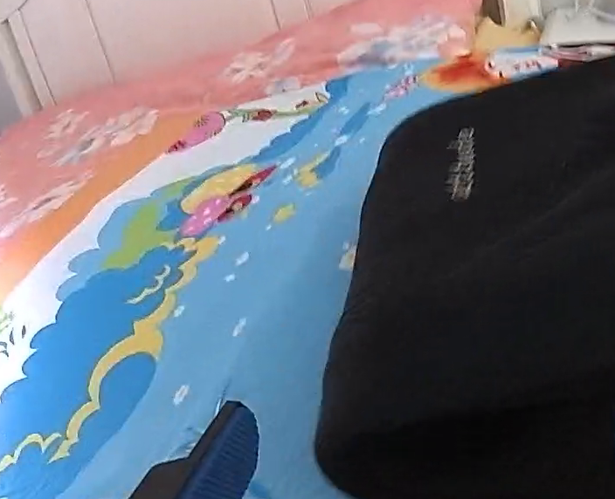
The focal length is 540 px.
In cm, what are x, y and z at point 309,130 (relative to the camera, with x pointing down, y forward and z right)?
(-12.6, 56.7, 0.0)

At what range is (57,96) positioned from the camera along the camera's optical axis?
1522mm

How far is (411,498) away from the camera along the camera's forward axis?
171 millimetres

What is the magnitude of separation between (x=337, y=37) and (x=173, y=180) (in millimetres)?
349

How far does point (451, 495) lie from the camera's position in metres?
0.165

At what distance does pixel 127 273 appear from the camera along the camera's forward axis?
0.426 m

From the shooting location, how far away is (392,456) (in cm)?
18.0

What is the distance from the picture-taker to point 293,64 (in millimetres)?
769

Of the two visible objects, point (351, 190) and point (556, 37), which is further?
point (556, 37)

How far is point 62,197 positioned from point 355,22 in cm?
49.5

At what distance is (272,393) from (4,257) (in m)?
0.489

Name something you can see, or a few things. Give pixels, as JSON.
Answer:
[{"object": "small printed logo", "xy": [462, 167]}]

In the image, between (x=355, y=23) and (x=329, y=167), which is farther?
(x=355, y=23)

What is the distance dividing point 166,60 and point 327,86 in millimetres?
751

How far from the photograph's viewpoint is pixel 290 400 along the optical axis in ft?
0.799

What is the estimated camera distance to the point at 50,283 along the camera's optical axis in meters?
0.458

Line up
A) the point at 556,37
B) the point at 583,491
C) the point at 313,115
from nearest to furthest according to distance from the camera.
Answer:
the point at 583,491 < the point at 313,115 < the point at 556,37

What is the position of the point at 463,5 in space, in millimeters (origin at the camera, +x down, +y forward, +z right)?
(-376, 739, 220)
